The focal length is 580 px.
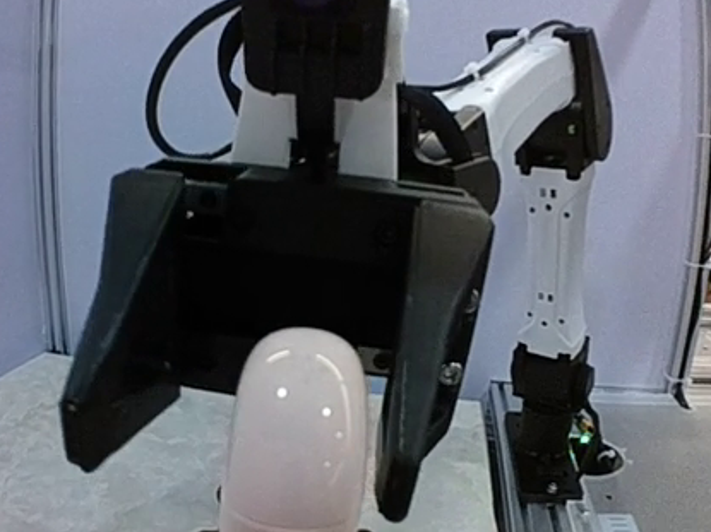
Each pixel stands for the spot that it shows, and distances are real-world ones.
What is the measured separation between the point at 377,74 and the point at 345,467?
97 mm

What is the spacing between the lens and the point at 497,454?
66.7 cm

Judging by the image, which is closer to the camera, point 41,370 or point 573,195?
point 573,195

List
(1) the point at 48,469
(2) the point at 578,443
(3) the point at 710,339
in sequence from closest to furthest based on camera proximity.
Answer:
(1) the point at 48,469, (2) the point at 578,443, (3) the point at 710,339

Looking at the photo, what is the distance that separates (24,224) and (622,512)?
0.936 m

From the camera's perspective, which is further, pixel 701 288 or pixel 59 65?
pixel 59 65

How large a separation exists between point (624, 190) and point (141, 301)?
784 millimetres

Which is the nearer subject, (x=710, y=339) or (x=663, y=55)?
(x=663, y=55)

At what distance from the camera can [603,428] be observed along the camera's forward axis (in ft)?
2.302

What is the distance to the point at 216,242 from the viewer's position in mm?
160

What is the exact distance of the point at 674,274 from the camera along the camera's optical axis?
2.543 ft

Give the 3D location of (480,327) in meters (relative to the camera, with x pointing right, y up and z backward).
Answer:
(0.185, -0.090, -0.846)

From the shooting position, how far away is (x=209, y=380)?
0.168m

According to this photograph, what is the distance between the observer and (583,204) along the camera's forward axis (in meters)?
0.513

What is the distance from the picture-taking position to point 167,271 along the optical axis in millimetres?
142

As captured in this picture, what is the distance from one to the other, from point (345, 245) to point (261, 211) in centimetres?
2.4

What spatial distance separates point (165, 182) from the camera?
14.1cm

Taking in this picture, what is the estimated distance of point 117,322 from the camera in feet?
0.344

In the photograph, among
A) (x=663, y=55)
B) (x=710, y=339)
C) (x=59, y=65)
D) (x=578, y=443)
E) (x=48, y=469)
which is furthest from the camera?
(x=710, y=339)

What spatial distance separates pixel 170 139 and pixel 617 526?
0.788 metres

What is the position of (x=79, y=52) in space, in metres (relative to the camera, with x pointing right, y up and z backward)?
(-0.449, 0.358, -0.843)

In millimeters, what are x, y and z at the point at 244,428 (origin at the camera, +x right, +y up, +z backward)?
(-15, -23, -78)
